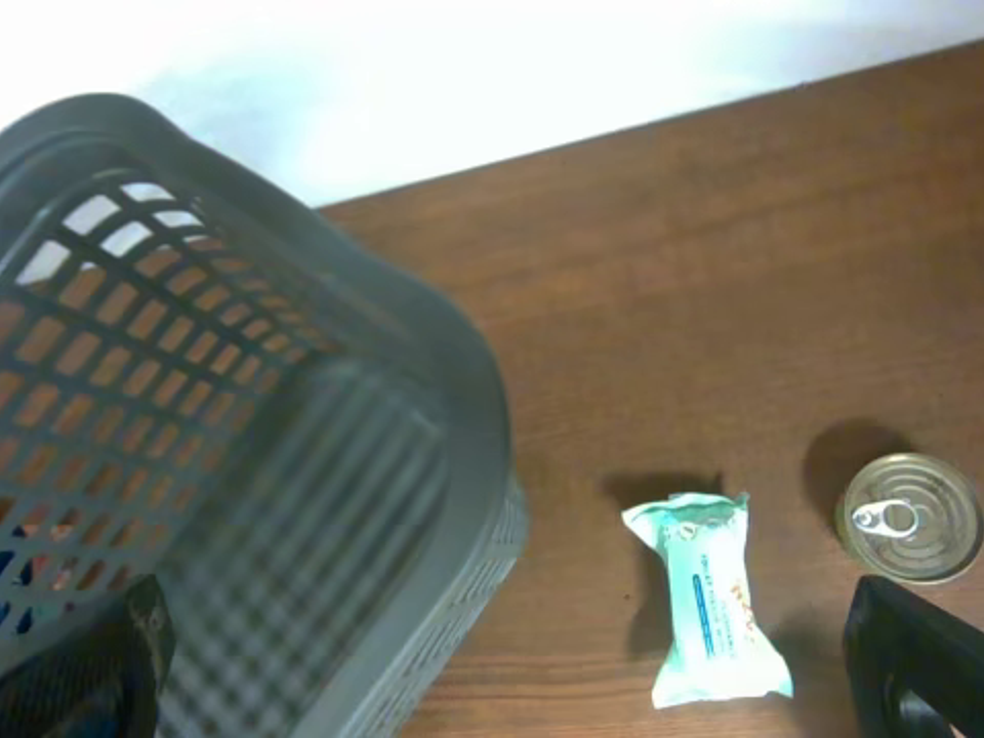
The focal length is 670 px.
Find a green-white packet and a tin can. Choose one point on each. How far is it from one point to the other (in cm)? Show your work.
Green-white packet: at (724, 665), depth ≈ 39.0 cm
Tin can: at (911, 521), depth ≈ 39.0 cm
Difference across the image ≈ 13.9 cm
Depth difference = 39.0 − 39.0 = 0.0 cm
Straight-line distance = √(difference across the image² + depth difference²) = √(13.9² + 0.0²) = 13.9 cm
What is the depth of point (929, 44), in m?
0.491
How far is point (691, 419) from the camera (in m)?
0.468
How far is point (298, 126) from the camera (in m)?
0.496
